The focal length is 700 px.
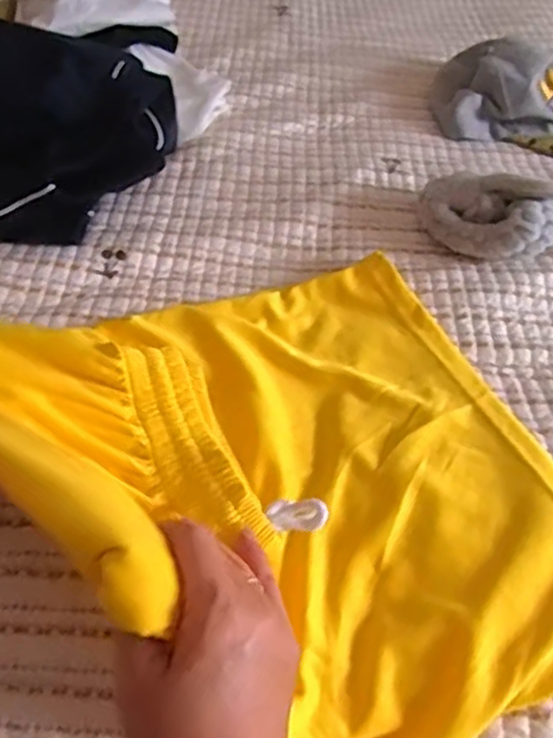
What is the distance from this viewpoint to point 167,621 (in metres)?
0.308

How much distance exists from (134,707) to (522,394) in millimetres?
371

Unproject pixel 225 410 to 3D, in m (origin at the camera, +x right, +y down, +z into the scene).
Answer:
(-0.036, 0.027, 0.495)

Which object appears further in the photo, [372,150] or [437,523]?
[372,150]

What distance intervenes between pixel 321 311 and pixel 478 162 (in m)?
0.308

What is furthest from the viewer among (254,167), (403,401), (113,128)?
(254,167)

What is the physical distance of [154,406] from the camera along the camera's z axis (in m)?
0.454

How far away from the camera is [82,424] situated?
0.432 m

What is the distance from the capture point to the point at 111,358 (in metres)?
0.455

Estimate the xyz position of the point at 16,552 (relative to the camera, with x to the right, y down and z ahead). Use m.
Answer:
(-0.157, 0.109, 0.432)

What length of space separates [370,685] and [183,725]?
0.145 meters

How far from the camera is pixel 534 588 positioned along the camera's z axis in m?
0.438

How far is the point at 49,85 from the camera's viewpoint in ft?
1.910

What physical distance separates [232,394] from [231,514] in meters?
0.115

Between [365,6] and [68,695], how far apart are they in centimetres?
98.2

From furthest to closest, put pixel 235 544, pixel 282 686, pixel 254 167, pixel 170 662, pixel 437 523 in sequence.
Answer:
pixel 254 167
pixel 437 523
pixel 235 544
pixel 282 686
pixel 170 662

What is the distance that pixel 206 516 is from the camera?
0.411 metres

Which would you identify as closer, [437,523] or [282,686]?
[282,686]

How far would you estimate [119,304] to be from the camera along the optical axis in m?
0.567

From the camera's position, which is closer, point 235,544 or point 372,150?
point 235,544

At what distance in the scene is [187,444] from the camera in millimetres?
441

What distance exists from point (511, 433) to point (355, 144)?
0.390 m

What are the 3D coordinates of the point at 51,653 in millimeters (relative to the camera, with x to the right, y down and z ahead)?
(-127, 157, 412)
